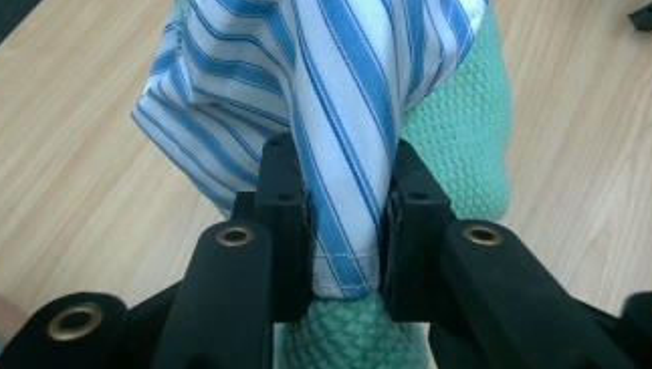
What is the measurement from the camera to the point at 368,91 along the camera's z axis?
0.082 m

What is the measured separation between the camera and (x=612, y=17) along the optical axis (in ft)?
1.025

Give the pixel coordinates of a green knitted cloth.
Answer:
(461, 136)

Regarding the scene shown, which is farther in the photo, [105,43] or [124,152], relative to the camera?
[105,43]

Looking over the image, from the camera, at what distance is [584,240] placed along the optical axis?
0.256 meters

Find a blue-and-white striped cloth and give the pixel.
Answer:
(348, 55)

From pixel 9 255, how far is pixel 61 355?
299 mm

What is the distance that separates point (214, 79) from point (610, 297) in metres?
0.241

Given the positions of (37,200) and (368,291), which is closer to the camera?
(368,291)

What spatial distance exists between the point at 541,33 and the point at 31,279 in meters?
0.388

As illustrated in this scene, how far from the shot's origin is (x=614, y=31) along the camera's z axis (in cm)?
30.8

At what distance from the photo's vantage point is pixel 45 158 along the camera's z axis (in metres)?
0.316

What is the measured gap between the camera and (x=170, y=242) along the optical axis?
0.917 ft

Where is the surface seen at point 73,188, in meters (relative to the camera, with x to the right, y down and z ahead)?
(-0.180, 0.003, 0.303)

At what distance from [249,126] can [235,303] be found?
75 millimetres

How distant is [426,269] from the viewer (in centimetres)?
8.5

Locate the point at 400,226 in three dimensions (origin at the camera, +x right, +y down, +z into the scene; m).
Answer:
(0.014, 0.008, 0.082)

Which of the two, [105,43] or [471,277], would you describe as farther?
[105,43]

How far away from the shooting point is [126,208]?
292mm
